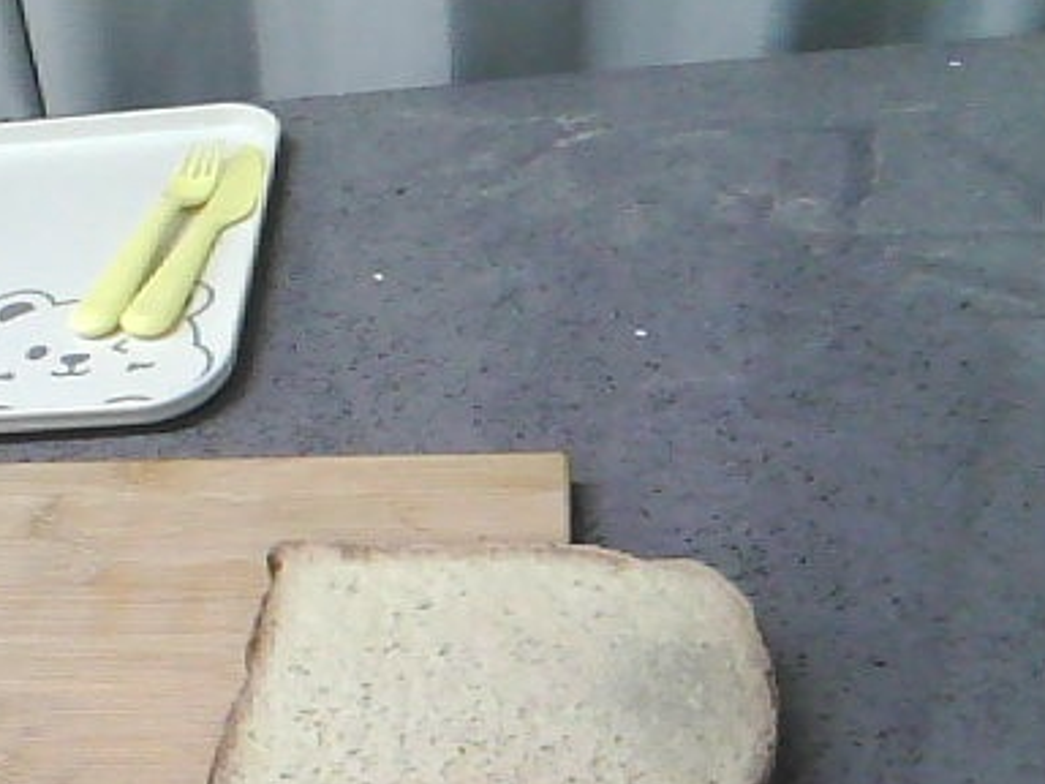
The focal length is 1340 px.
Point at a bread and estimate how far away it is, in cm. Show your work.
Position in the image: (542, 711)
Endpoints: (231, 717), (775, 722)
Apparent span = √((775 - 231)² + (722 - 717)²) = 544 px
True span ≈ 13.4 cm
Depth = focal length × true span / apparent span = 1340 × 13.4 / 544 = 33.0 cm
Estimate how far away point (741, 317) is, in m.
0.508
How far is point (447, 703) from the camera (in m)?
0.340
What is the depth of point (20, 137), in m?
0.697
